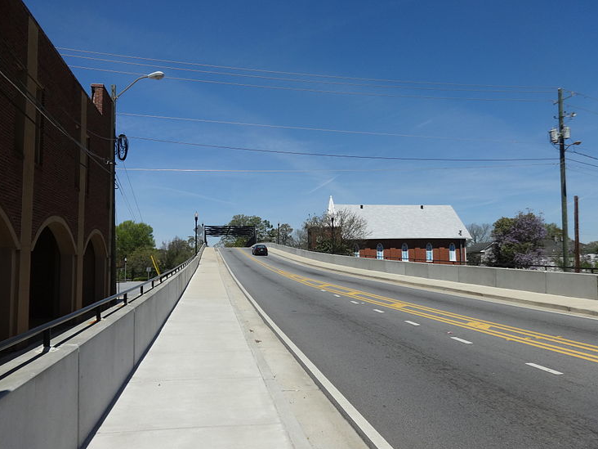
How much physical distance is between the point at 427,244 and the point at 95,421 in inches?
2788

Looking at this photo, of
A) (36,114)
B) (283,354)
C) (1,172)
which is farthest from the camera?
(36,114)

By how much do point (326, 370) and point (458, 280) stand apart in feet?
55.2

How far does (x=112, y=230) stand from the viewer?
1900cm

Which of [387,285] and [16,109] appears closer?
[16,109]

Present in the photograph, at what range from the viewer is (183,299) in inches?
671

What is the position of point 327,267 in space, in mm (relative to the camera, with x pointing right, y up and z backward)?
(2536, -3829, -37925)

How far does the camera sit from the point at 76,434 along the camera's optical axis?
409 cm

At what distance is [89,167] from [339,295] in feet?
41.1

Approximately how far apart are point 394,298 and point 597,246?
6010 centimetres

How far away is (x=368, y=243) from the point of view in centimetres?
6852

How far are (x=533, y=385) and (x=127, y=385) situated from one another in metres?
6.08

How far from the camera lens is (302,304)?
630 inches

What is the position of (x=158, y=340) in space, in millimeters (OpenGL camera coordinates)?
(-3149, -2596, -9385)

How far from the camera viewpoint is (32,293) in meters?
17.7

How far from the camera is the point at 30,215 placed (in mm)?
12134

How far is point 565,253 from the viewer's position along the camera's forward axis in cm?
2248

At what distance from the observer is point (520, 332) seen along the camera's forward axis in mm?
10192

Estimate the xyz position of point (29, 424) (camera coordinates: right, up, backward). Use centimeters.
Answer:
(-194, -144, -301)

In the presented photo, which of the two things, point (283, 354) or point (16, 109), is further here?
point (16, 109)

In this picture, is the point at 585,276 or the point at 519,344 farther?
the point at 585,276

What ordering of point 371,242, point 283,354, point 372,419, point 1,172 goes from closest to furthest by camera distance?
1. point 372,419
2. point 283,354
3. point 1,172
4. point 371,242

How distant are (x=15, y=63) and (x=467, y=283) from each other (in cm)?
2037
